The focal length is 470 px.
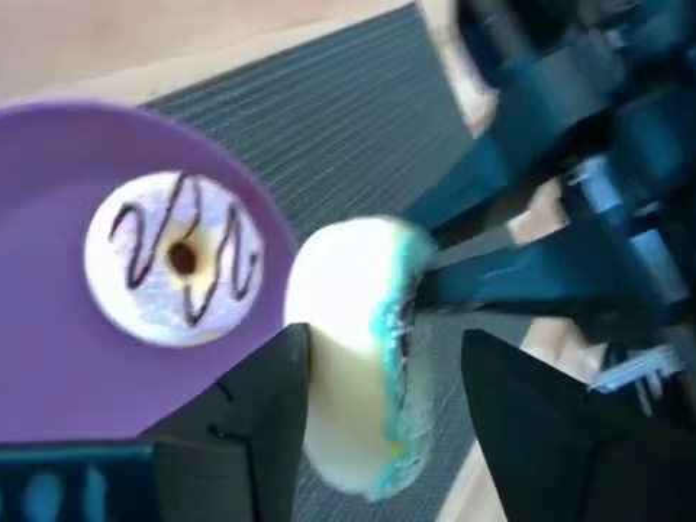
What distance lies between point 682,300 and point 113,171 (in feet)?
0.742

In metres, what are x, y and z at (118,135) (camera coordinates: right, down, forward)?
(-0.106, -0.058, 0.216)

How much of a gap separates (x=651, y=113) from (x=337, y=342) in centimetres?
9.3

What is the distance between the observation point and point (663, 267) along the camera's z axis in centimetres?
11.4

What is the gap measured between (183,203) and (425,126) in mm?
287

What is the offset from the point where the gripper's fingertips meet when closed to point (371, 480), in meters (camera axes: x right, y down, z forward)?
(-0.005, 0.033, 0.002)

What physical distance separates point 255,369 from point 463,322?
37.6 cm

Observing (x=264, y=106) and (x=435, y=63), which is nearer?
(x=264, y=106)

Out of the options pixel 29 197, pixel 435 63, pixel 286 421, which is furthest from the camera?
pixel 435 63

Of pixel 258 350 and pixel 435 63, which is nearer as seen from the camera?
pixel 258 350

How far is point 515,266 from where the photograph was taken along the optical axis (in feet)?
0.408

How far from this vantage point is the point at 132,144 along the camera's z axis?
0.221 m

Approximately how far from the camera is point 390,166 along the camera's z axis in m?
0.393

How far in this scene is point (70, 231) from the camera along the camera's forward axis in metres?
0.208

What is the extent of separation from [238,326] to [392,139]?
221mm

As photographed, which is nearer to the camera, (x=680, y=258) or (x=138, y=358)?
(x=680, y=258)

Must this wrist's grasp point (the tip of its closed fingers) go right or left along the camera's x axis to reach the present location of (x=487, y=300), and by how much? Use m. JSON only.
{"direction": "right", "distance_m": 0.027}

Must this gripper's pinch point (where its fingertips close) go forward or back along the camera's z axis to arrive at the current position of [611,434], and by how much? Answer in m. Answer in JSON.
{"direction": "back", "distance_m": 0.047}

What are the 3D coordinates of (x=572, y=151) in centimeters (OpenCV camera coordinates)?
(6.1, -3.0, 12.8)

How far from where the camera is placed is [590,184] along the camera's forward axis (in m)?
0.129

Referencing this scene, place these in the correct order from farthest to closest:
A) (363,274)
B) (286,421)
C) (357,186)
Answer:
1. (357,186)
2. (363,274)
3. (286,421)

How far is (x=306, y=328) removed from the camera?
104mm

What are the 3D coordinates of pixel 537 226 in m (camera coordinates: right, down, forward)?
(0.226, -0.041, 0.560)

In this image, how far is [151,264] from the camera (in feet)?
0.662

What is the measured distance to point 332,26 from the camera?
368 mm

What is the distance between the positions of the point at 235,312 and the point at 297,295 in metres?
0.123

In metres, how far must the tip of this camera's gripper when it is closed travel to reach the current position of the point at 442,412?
0.309
